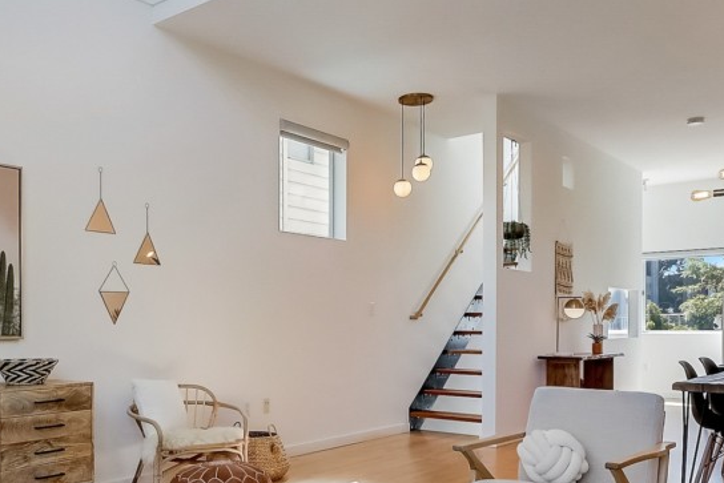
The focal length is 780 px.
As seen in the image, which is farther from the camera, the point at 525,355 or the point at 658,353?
the point at 658,353

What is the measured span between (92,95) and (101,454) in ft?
7.36

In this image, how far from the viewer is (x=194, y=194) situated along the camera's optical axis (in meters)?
5.47

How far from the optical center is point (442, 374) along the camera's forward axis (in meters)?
8.15

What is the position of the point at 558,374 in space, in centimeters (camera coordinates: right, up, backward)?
(189, -132, -769)

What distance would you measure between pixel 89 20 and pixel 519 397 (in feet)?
15.7

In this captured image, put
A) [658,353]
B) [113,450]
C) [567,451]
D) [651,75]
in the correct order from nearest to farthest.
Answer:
[567,451] < [113,450] < [651,75] < [658,353]

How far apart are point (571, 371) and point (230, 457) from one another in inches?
162

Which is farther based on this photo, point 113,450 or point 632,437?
point 113,450

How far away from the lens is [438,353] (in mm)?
8318

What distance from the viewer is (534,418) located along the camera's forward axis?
3.66 meters

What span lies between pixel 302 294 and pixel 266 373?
2.50 feet

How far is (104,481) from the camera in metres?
4.70

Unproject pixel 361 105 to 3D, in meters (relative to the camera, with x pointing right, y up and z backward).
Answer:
(-0.03, 1.19, -7.26)

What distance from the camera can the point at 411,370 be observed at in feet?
25.6

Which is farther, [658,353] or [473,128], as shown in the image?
[658,353]

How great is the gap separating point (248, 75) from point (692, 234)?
7.78 meters

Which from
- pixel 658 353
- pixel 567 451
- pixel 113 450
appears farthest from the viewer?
pixel 658 353

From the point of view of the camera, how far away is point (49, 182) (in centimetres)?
453

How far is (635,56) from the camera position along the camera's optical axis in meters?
6.18

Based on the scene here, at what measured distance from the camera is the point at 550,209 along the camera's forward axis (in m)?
8.02

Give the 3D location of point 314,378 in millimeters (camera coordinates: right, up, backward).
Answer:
(-405, -1157, -6449)

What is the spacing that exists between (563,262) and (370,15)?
4082mm
